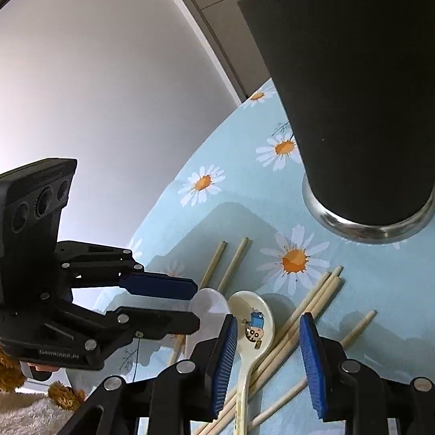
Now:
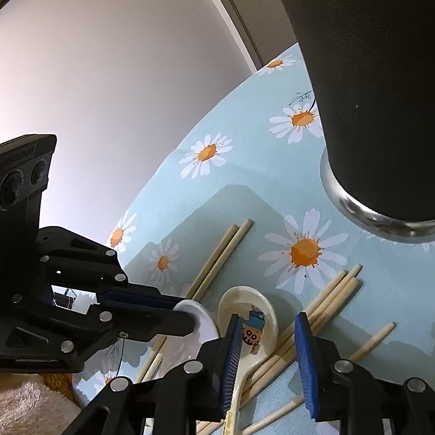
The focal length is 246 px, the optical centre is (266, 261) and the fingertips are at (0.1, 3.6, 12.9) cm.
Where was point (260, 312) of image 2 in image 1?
[259, 312]
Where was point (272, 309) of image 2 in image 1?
[268, 310]
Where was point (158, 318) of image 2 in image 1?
[168, 318]
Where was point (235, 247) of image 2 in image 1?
[234, 261]
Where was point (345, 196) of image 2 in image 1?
[324, 211]
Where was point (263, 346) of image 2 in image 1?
[264, 342]
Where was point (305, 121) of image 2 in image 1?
[287, 149]
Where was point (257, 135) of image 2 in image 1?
[246, 165]
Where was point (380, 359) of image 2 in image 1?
[365, 344]
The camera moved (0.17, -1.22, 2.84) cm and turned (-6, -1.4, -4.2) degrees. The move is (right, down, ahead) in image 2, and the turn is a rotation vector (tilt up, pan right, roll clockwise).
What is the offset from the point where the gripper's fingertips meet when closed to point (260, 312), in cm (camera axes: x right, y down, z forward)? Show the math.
In image 1: (259, 312)
Lens distortion: small
With the camera's turn undone = (259, 312) rotated by (6, 1.4, 4.2) degrees = (262, 285)
Disparity in y = 285 - 312 = -27 px
Pixels from centre = 285 - 261 = 24 px
Depth = (focal length * move down - pixels from centre * move ahead) / disparity = (246 * (-1.22) - 24 * 2.84) / (-27) = (-300.12 - 68.16) / (-27) = -368.28 / (-27) = 13.6 cm
Right of the camera = (x - centre x) * depth / focal length = (260 - 266) * 13.6 / 246 = -0.3 cm
Down from the camera = (y - centre y) * depth / focal length = (312 - 261) * 13.6 / 246 = 2.8 cm
From the fingertips = (right, down, depth) - fingertips = (-0.3, 2.8, 13.6) - (0.1, 3.6, 12.9) = (-0.4, -0.8, 0.7) cm
If I closed now, would that point be between the fingertips? maybe
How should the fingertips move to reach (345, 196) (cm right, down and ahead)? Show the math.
In image 1: (324, 211)
Lens distortion: small
With the camera's turn undone = (324, 211) rotated by (6, 1.4, 4.2) degrees = (337, 188)
Disparity in x = 337 - 345 = -8 px, too small to triangulate
Estimated depth ≈ 14.9 cm
Right of the camera ≈ 5.1 cm
Down from the camera ≈ -4.2 cm
From the fingertips = (right, down, depth) - fingertips = (5.1, -4.2, 14.9) - (0.1, 3.6, 12.9) = (5.0, -7.8, 2.0) cm
If I closed now, would that point be between the fingertips? no
